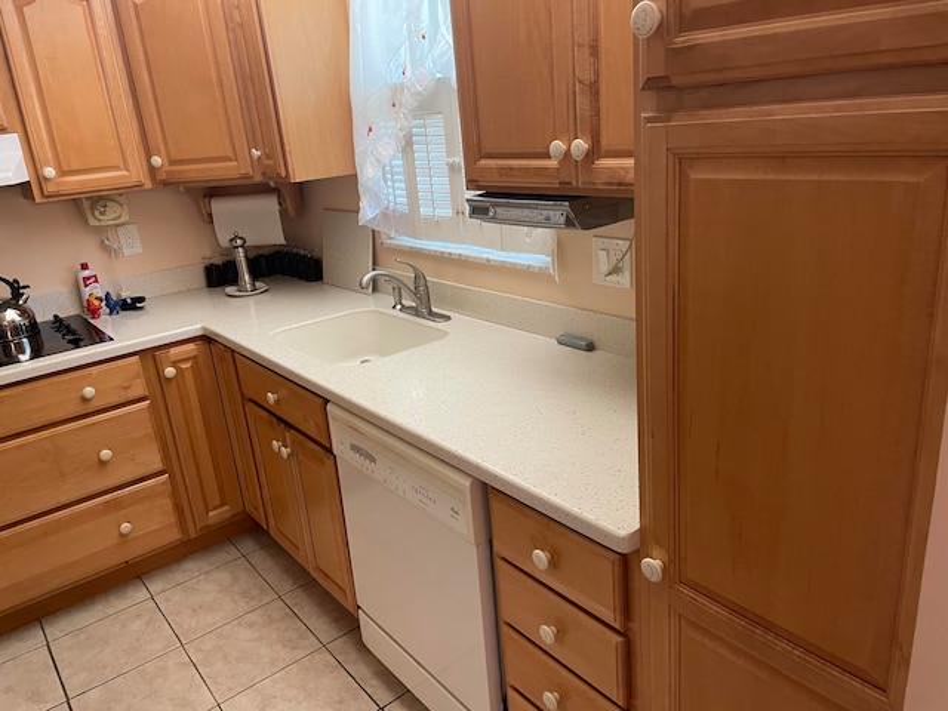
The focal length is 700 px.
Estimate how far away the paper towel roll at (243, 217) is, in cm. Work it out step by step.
Endpoints: (212, 219), (281, 220)
True size ≈ 28.3 cm
Size in the image = sqrt((281 - 212)^2 + (220 - 219)^2) = 69 px
Distance = focal length * true size / size in the image = 700 * 28.3 / 69 = 287.1 cm
